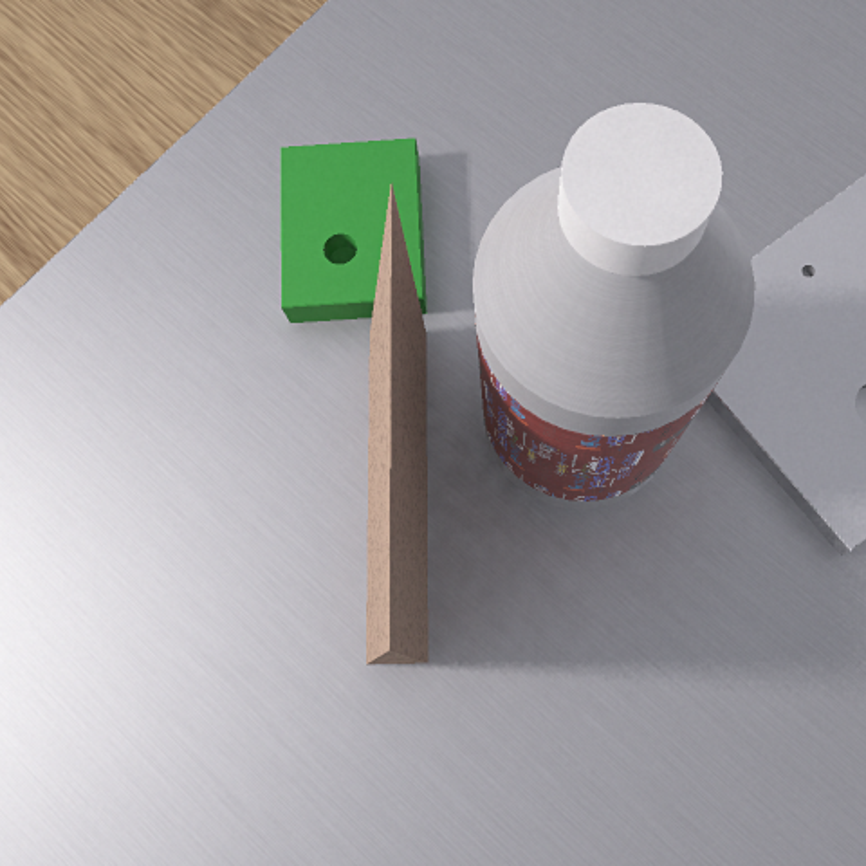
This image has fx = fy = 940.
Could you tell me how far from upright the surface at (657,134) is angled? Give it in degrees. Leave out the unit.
90

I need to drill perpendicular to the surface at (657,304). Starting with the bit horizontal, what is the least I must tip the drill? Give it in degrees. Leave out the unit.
32

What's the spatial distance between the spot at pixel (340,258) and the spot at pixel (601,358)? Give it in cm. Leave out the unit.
17.0

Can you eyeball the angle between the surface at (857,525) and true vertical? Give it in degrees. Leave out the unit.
90

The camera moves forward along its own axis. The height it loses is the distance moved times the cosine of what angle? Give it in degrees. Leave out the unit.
16

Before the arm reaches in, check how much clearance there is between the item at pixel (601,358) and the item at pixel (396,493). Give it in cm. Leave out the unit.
2.0

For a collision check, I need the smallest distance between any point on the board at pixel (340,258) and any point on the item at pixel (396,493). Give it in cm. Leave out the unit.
0.7

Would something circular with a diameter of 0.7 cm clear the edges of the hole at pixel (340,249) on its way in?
Yes.

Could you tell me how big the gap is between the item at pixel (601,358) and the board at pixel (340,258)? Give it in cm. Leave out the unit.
3.4

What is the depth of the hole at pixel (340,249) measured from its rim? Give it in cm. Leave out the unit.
1.1

